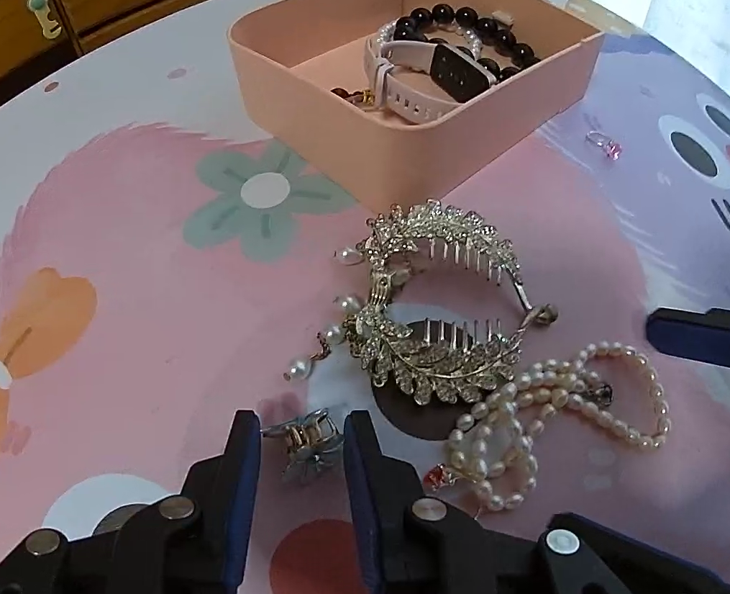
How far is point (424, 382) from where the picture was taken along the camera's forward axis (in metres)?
0.14

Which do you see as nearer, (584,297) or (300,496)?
(300,496)

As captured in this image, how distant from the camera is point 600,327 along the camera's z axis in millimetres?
155

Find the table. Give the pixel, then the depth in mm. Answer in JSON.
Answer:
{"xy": [125, 273], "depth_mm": 159}

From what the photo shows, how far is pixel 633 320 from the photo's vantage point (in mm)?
157

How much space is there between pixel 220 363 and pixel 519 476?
0.346 feet

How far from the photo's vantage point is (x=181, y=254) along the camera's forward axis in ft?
0.54

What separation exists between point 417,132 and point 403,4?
186 millimetres

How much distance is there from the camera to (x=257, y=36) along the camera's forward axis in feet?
0.65

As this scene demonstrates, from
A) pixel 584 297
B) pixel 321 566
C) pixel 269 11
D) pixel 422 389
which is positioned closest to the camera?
pixel 321 566

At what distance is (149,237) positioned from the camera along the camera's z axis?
0.551ft

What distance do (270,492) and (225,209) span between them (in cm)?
11.4

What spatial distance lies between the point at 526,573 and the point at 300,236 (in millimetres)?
139

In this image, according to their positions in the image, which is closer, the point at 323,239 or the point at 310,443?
the point at 310,443

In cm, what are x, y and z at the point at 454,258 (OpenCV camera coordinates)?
(3.3, -1.4, 15.8)

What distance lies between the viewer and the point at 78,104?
0.22 meters

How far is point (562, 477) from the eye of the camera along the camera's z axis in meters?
0.13

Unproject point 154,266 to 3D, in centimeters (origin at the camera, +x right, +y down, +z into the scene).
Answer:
(-8.2, -1.3, 16.1)
